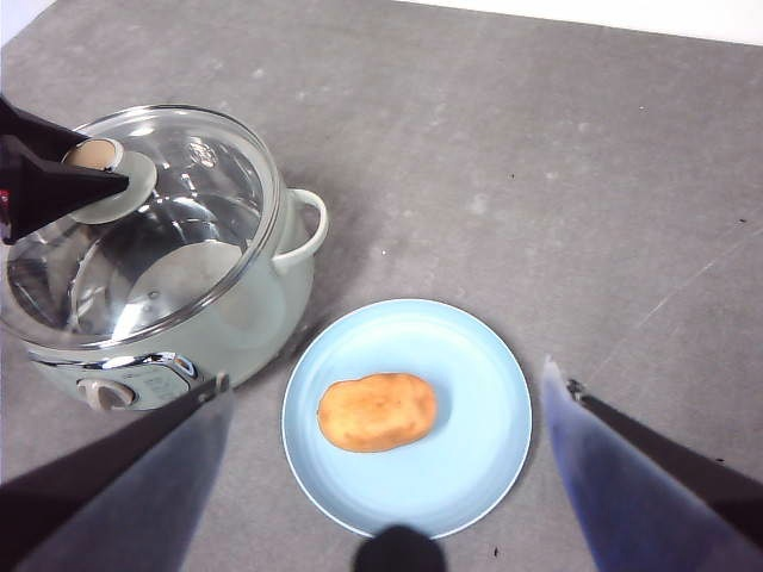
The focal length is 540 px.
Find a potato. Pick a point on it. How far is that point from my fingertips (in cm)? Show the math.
Where the fingertips would meet: at (390, 388), depth ≈ 13.4 cm
Potato: at (378, 411), depth ≈ 39.9 cm
Ahead = object depth - fingertip depth = 39.9 - 13.4 = 26.5 cm
Right of the fingertips ≈ -0.9 cm
Down from the fingertips ≈ 6.9 cm
Distance = √(ahead² + right² + down²) = √(26.5² + (-0.9)² + 6.9²) = 27.4 cm
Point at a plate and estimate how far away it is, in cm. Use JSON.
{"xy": [477, 371], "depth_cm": 46.2}
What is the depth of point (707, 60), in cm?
64.9
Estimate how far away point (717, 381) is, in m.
0.442
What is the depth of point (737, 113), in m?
0.597
